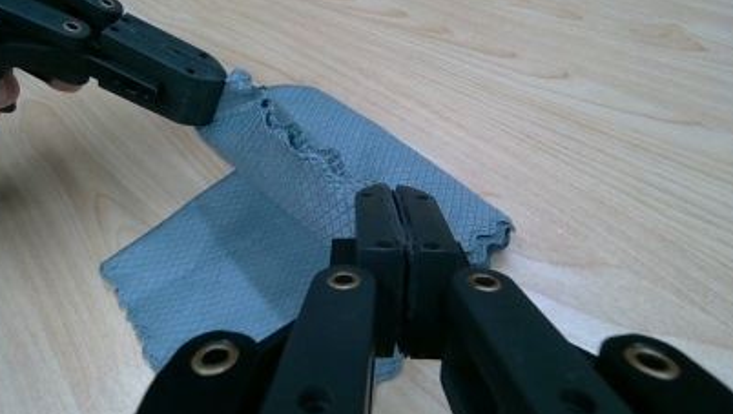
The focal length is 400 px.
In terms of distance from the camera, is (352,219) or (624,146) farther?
(624,146)

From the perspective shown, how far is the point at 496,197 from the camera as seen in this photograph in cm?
17.7

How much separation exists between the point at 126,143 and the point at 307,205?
0.176m

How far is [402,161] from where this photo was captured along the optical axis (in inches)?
6.43

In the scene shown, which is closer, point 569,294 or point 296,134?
point 296,134

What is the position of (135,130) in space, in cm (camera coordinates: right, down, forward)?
(-13.8, -4.6, 23.3)

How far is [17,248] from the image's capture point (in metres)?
0.188

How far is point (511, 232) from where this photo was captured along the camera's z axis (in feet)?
0.542

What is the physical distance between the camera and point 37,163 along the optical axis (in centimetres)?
22.4

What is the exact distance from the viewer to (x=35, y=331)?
161 mm

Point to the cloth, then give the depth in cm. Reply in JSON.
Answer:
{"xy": [245, 234], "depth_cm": 17.8}

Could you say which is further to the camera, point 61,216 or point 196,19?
point 196,19

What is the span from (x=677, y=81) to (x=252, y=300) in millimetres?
239

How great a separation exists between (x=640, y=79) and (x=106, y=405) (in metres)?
0.288

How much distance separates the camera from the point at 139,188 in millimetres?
204

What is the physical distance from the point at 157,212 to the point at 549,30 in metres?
0.252

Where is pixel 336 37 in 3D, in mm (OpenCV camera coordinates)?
(-21, -116, 269)

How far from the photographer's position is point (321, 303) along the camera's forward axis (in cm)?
6.4
